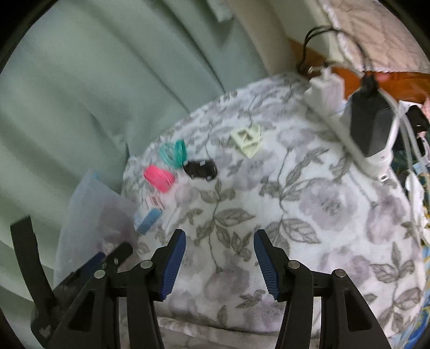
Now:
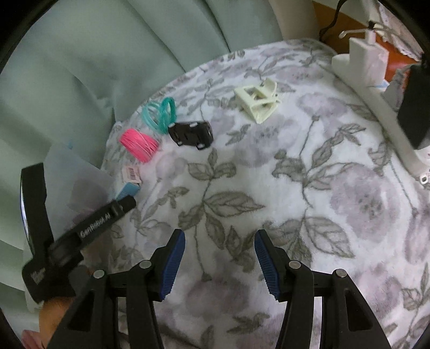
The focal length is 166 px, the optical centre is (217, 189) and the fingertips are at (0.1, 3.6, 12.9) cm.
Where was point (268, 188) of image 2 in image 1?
[257, 204]
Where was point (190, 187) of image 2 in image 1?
[203, 209]
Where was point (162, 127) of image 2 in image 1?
[177, 164]
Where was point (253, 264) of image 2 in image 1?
[250, 255]
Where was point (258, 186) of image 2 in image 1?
[250, 203]
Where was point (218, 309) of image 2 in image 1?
[228, 292]
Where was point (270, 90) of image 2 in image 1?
[256, 131]
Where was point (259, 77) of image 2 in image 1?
[249, 118]
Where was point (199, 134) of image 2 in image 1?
[207, 170]
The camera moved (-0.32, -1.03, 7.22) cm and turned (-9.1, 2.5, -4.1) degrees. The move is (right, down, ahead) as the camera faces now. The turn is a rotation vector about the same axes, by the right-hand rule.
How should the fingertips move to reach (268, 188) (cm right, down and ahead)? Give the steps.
Same point in image 1: (257, 204)
Lens distortion: small
Corrected for the turn = (257, 204) rotated by (9.1, -2.5, 4.1) degrees = (249, 180)
Shift in x = 249 − 268 = -19 px
Pixels from centre = 249 − 217 = 32 px
Depth = (focal length × move right − pixels from centre × move ahead) ÷ shift = (166 × (-0.32) − 32 × 7.22) ÷ (-19) = (-53.12 − 231.04) ÷ (-19) = -284.16 ÷ (-19) = 15.0 cm
Right of the camera = (x − centre x) × depth ÷ focal length = (268 − 217) × 15.0 ÷ 166 = 4.6 cm
Down from the camera = (y − centre y) × depth ÷ focal length = (188 − 189) × 15.0 ÷ 166 = -0.1 cm
From the fingertips = (right, down, depth) − fingertips = (4.6, -0.1, 15.0) − (0.1, 3.6, 12.9) = (4.5, -3.7, 2.1) cm
If I closed now, would that point be between the fingertips? no
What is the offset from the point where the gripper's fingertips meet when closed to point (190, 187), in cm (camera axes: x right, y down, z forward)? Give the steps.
Same point in image 1: (203, 209)
Lens distortion: small
Corrected for the turn = (203, 209) rotated by (9.1, -2.5, 4.1) degrees = (195, 181)
Shift in y = 181 − 187 = -6 px, too small to triangulate
Estimated depth ≈ 18.8 cm
Right of the camera = (x − centre x) × depth ÷ focal length = (190 − 217) × 18.8 ÷ 166 = -3.1 cm
Down from the camera = (y − centre y) × depth ÷ focal length = (187 − 189) × 18.8 ÷ 166 = -0.2 cm
From the fingertips = (right, down, depth) − fingertips = (-3.1, -0.2, 18.8) − (0.1, 3.6, 12.9) = (-3.2, -3.8, 5.9) cm
If I closed now, would that point be between the fingertips? no
